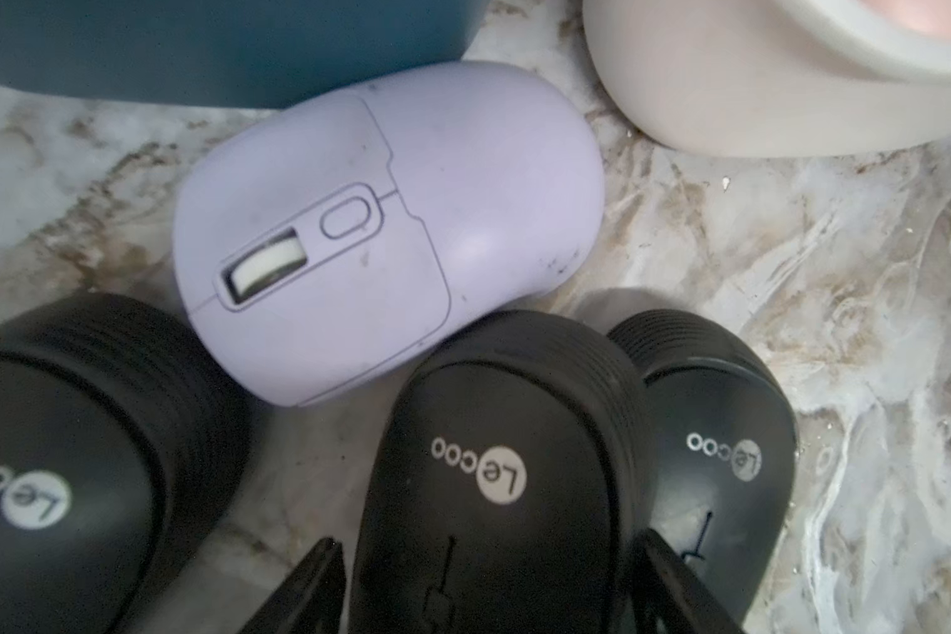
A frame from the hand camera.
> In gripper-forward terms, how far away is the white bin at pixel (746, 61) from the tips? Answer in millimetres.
36
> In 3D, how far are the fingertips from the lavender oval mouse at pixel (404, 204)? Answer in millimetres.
74
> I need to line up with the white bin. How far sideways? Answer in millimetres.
right: 54
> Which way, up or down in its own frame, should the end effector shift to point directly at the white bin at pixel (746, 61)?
up
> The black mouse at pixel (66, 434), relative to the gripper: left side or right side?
left
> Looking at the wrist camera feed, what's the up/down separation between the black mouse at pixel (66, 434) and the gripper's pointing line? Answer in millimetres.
up: 37
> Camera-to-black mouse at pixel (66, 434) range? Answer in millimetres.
75
